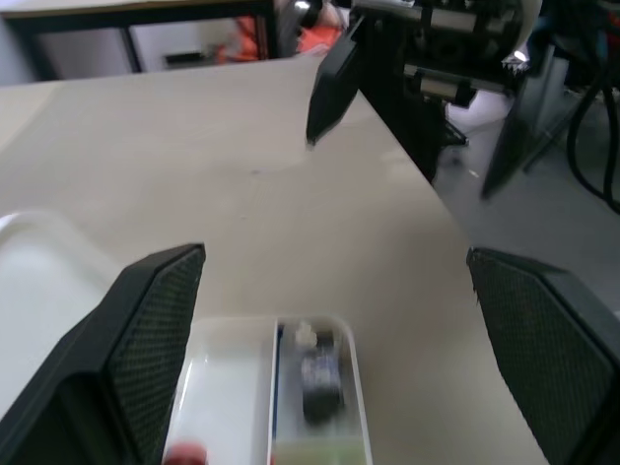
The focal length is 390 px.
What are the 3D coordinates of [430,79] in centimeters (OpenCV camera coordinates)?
(5.8, -7.4, 18.6)

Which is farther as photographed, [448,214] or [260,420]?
[448,214]

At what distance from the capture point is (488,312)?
9.3 centimetres

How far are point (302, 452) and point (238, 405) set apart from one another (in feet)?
0.124

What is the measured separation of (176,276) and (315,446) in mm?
120

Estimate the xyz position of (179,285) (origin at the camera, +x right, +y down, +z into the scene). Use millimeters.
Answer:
(-28, 12, 85)

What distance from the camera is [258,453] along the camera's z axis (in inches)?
6.47

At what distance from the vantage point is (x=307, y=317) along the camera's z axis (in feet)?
0.716

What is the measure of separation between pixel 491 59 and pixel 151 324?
0.179 metres

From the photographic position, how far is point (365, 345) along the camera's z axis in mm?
204

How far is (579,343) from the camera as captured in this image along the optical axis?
6.2 cm

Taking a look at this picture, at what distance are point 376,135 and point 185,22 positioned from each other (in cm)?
68.1

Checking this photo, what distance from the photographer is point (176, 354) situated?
82mm

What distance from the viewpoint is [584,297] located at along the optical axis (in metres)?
0.068

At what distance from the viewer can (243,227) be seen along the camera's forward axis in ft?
0.959

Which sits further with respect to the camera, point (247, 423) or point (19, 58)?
point (19, 58)

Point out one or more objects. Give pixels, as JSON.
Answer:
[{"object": "red marker", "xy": [186, 455]}]

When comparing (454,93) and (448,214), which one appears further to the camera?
(448,214)
